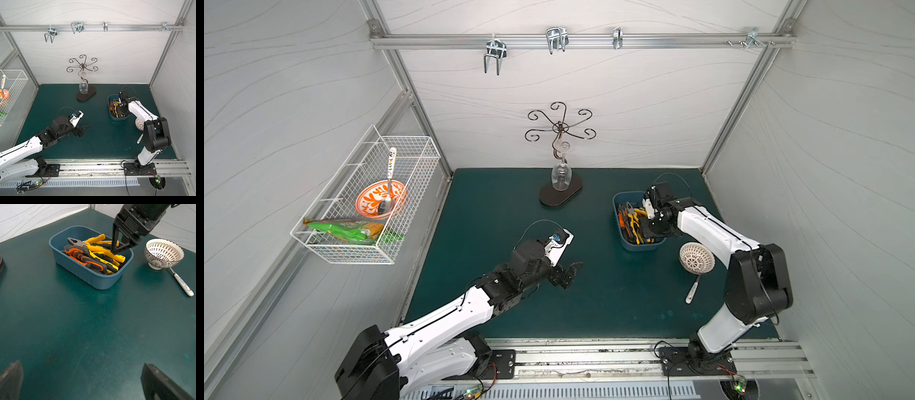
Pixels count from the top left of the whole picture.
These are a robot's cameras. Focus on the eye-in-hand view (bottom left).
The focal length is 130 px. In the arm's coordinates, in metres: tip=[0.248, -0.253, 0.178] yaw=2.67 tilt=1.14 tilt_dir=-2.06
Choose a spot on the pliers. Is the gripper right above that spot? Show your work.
Pliers: pixel (94, 249)
Going straight down, the gripper lands at: (78, 391)
Gap right in the picture ≈ 0.040 m
Gap up in the picture ≈ 0.305 m
Picture right, in the arm's axes = (cos(yaw), sin(yaw)) = (cos(2.67), sin(2.67)) = (-0.891, 0.454)
Picture up, in the arm's axes = (-sin(yaw), cos(yaw)) = (-0.454, -0.891)
Move = gap right * picture right + gap up * picture up = 0.040 * (-0.891, 0.454) + 0.305 * (-0.454, -0.891) = (-0.174, -0.254) m
Goal = tip + move = (0.248, -0.253) + (-0.174, -0.254) = (0.074, -0.507) m
Distance to move = sqrt((-0.174)^2 + (-0.254)^2) = 0.308 m
Lined up (within 0.02 m)? 0.308 >= 0.02, so no
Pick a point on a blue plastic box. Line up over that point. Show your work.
Blue plastic box: pixel (79, 274)
Going straight down, the gripper lands at: (78, 391)
Gap right in the picture ≈ -0.001 m
Gap up in the picture ≈ 0.258 m
Picture right, in the arm's axes = (cos(yaw), sin(yaw)) = (cos(2.67), sin(2.67)) = (-0.891, 0.454)
Picture up, in the arm's axes = (-sin(yaw), cos(yaw)) = (-0.454, -0.891)
Move = gap right * picture right + gap up * picture up = -0.001 * (-0.891, 0.454) + 0.258 * (-0.454, -0.891) = (-0.116, -0.230) m
Goal = tip + move = (0.248, -0.253) + (-0.116, -0.230) = (0.132, -0.483) m
Distance to move = sqrt((-0.116)^2 + (-0.230)^2) = 0.258 m
Lined up already (within 0.02 m)? 0.258 >= 0.02, so no
